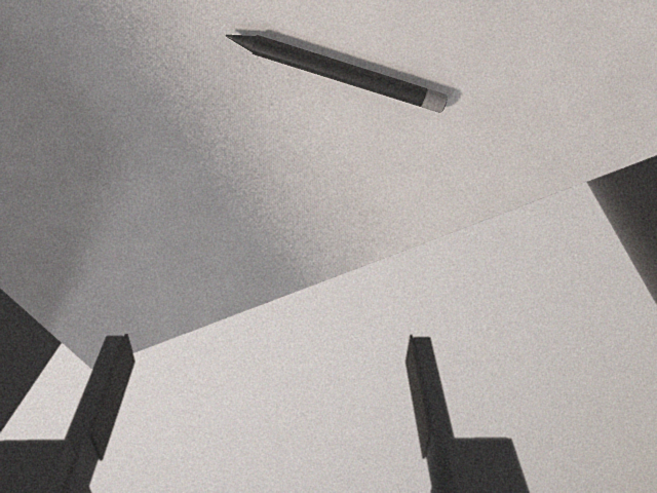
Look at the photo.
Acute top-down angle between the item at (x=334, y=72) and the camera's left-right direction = 16 deg
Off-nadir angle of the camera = 37 deg
